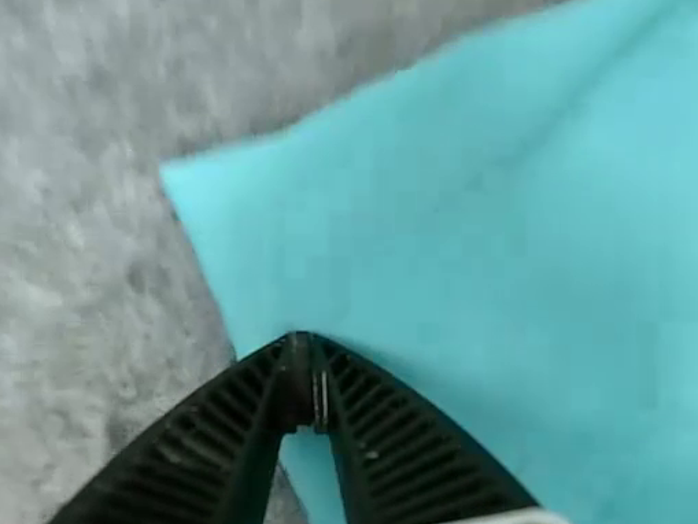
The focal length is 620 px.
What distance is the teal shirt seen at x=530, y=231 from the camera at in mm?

Approximately 145 mm.

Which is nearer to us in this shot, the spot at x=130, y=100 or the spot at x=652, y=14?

The spot at x=130, y=100, I think.

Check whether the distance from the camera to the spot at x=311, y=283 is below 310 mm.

Yes

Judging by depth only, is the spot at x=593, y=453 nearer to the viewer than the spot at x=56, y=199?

No

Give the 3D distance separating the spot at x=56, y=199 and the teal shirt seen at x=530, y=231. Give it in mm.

~102 mm

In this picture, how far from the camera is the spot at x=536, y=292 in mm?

I'd estimate 142 mm.

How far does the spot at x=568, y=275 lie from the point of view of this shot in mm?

It's 143 mm away.

